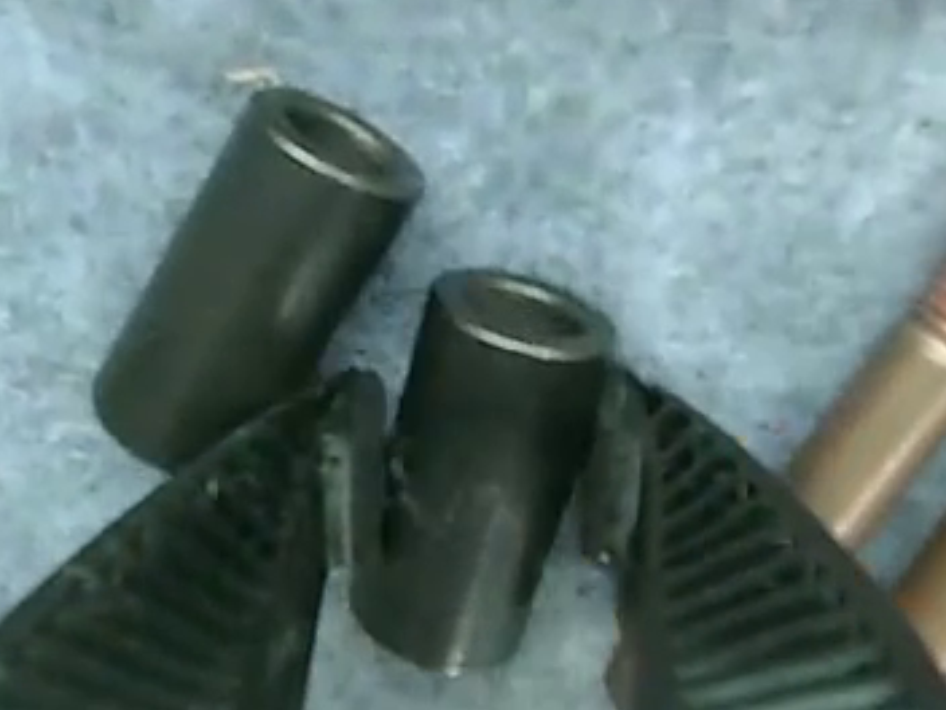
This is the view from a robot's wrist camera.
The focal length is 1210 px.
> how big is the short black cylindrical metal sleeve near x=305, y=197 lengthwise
Best guess, 3.7 cm.
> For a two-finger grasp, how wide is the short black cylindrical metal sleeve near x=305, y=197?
The short black cylindrical metal sleeve near x=305, y=197: about 1.7 cm.
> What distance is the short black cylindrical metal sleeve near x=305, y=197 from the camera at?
10.2 cm, roughly.
